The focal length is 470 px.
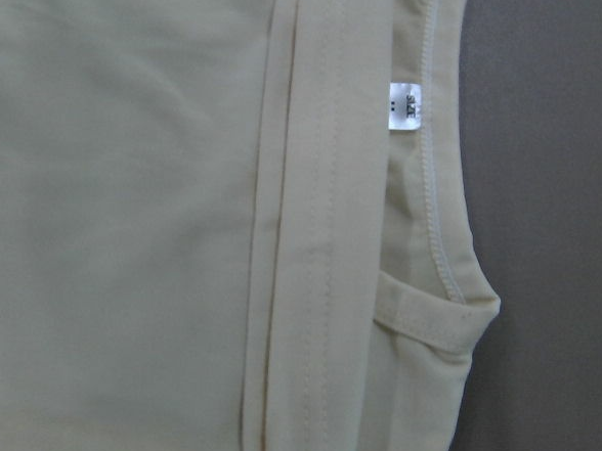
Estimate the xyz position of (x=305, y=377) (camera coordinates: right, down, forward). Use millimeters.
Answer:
(2, 54, 170)

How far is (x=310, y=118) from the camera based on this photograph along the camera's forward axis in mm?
181

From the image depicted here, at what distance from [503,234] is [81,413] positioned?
169mm

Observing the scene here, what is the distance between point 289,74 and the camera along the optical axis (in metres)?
0.19

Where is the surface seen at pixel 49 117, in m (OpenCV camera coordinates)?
(-0.097, -0.042, 0.185)

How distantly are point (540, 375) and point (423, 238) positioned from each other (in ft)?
0.22

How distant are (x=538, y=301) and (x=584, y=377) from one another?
33mm

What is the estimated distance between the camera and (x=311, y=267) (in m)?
0.17

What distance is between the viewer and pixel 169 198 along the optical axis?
0.18 meters

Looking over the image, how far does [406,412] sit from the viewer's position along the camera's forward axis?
0.17 meters

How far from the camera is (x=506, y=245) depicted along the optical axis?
7.23 inches

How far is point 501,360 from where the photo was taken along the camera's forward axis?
0.18 metres

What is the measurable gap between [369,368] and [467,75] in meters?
0.12

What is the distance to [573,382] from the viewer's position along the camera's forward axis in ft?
0.58

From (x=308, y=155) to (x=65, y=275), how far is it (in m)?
0.10

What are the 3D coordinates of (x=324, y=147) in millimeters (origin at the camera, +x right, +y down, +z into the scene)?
(9, -30, 180)

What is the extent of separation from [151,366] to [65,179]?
0.254 feet

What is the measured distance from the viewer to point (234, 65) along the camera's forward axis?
0.615ft
